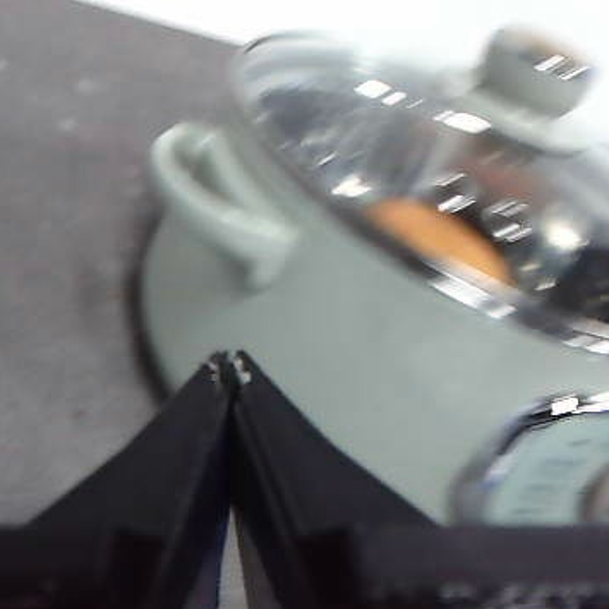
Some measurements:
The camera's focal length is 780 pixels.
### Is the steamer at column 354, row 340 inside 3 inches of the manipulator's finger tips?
no

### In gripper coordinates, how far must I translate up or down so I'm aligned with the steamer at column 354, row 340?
down: 2.4 inches

